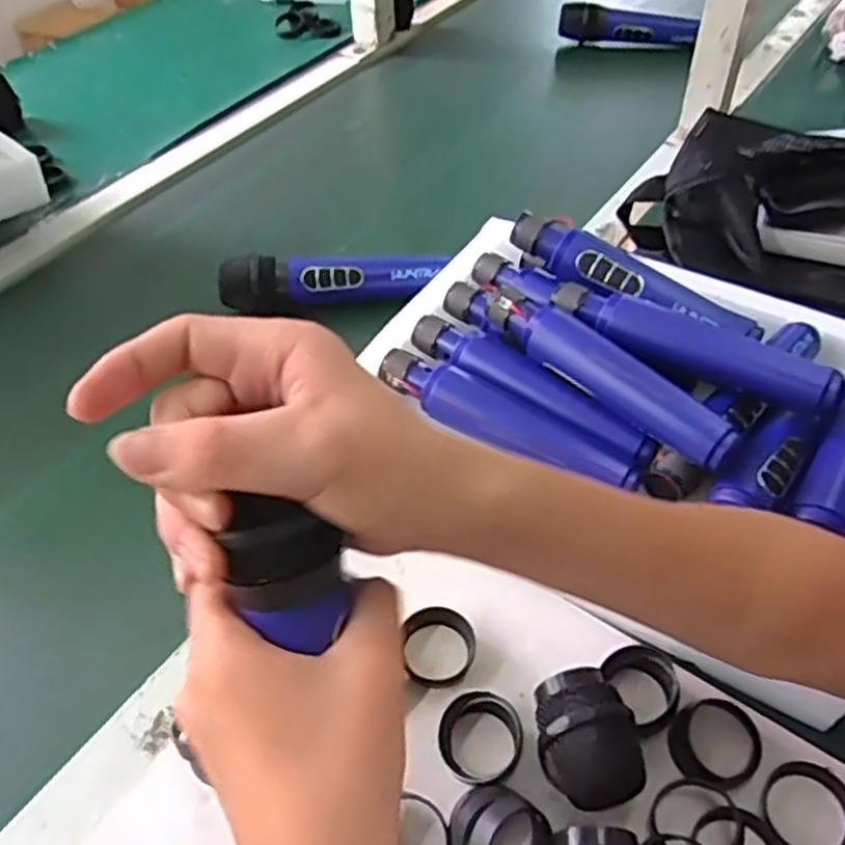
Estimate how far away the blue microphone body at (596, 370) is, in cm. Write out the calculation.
Edge pixels: (490, 295), (727, 454)
Real size ≈ 18.7 cm
Size in the image = √((727 − 490)² + (454 − 295)²) = 285 px
Focal length ≈ 770 px
Distance = focal length × real size / size in the image = 770 × 18.7 / 285 = 50.5 cm
